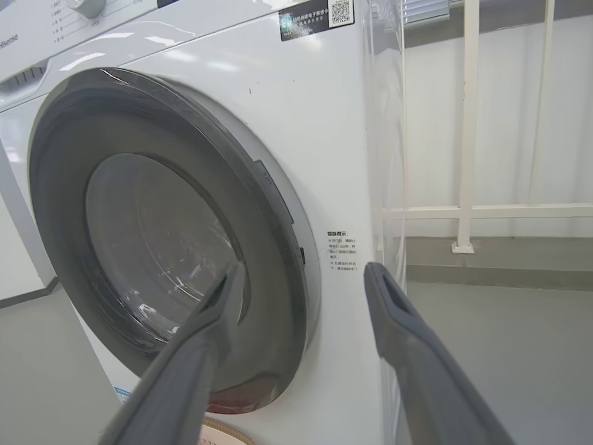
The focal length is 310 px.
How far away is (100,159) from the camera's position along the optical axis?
1.230 feet

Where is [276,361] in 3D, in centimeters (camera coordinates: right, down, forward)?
(-2.3, 15.1, 32.8)

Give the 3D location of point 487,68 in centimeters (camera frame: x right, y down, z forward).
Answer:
(52.7, -42.7, 81.7)

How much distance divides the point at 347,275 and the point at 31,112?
47.9cm

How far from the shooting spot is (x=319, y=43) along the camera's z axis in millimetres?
245

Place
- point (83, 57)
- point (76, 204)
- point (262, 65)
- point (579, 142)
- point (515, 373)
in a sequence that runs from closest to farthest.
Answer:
point (262, 65), point (83, 57), point (76, 204), point (515, 373), point (579, 142)

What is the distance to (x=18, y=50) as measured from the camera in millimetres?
375

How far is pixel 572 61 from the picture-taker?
0.744 metres

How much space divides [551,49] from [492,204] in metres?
0.436

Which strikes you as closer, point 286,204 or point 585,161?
point 286,204

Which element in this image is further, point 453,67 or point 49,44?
point 453,67

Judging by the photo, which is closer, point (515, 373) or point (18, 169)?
point (18, 169)

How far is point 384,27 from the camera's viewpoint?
12.07 inches

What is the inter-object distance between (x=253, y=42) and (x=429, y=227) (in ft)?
3.070

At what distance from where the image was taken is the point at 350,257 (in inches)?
11.95

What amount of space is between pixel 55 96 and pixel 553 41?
1072mm

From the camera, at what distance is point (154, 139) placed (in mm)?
296

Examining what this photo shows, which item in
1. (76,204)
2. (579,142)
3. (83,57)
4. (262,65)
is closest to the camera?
(262,65)

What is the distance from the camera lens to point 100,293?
1.532 feet

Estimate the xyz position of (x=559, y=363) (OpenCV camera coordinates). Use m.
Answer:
(0.590, 0.316, 0.657)

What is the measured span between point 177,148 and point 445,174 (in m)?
0.884

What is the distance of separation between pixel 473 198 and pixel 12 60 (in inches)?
43.75

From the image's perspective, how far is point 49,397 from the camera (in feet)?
2.456
